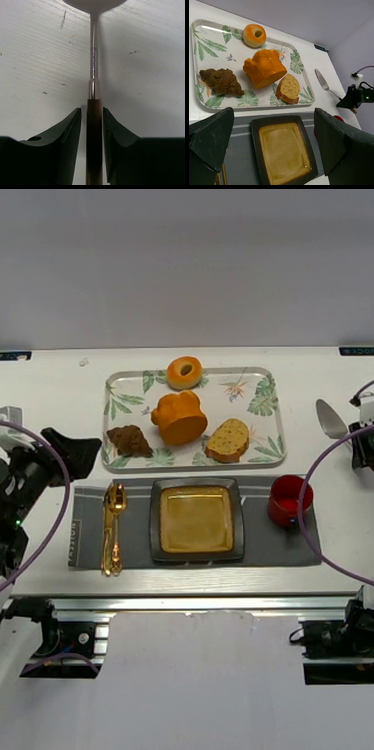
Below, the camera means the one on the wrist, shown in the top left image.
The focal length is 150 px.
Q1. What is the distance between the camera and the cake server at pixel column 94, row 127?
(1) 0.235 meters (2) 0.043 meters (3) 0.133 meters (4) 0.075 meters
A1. 3

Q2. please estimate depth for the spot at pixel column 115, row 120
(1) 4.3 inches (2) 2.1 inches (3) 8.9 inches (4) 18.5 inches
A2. 1

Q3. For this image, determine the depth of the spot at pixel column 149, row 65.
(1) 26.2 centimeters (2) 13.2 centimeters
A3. 2

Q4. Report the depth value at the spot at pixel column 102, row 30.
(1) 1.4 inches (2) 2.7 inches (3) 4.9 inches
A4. 3

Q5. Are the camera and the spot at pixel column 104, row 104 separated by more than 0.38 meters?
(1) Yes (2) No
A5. 2

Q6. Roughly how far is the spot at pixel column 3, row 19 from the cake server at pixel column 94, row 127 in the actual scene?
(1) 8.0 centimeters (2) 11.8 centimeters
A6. 2

